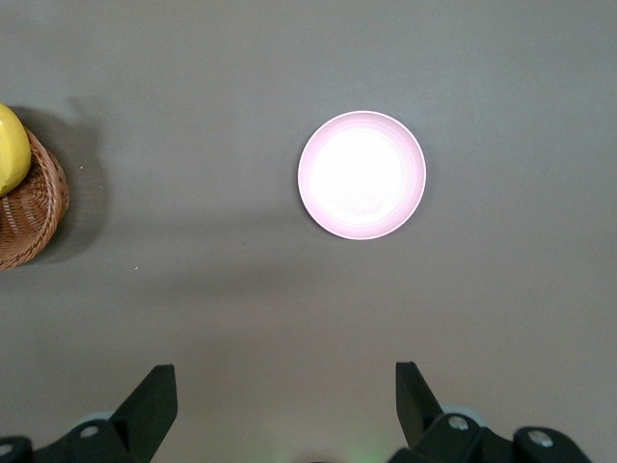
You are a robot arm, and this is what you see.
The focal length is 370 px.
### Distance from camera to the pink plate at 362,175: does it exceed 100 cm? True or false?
false

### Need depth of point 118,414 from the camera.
11.5 cm

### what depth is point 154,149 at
59.0 cm

